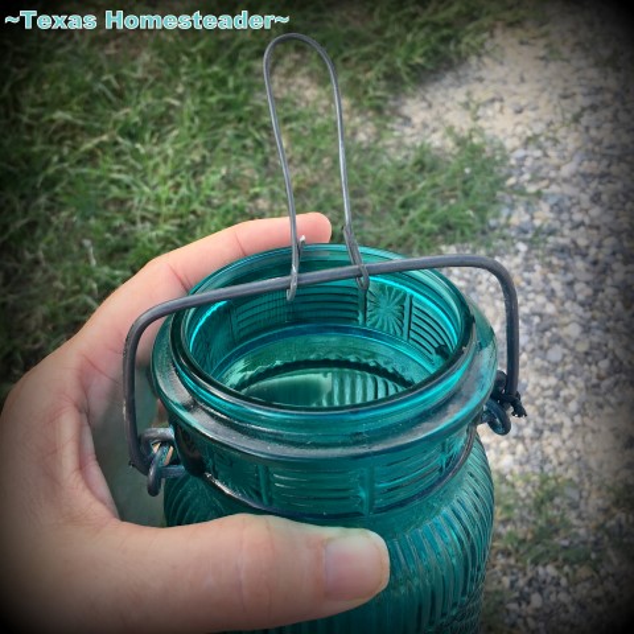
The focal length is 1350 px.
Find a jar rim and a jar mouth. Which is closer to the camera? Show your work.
Jar rim: at (315, 416), depth: about 28.5 cm
Jar mouth: at (322, 342), depth: about 34.8 cm
Comparison: 28.5 < 34.8
Closer: jar rim
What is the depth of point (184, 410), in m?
0.30
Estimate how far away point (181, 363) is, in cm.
30.0
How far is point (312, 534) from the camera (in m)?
0.30
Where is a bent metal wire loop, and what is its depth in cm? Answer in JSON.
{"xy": [163, 441], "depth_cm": 31.8}
